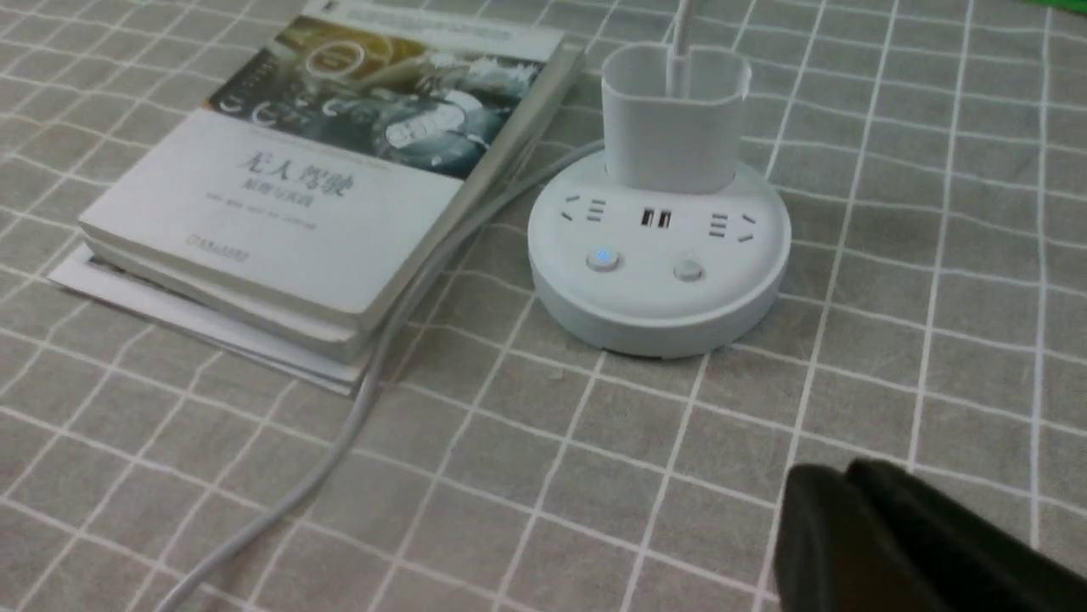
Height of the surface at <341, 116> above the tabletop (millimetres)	32
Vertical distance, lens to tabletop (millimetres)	304
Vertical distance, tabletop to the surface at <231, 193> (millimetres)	31
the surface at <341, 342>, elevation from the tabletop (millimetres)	24
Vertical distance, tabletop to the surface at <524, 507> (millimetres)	0
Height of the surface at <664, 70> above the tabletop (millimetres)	76
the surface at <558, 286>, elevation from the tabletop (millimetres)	23
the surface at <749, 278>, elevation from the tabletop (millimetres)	26
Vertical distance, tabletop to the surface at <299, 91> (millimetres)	31
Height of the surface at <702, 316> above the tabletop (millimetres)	24
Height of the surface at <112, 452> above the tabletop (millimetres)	0
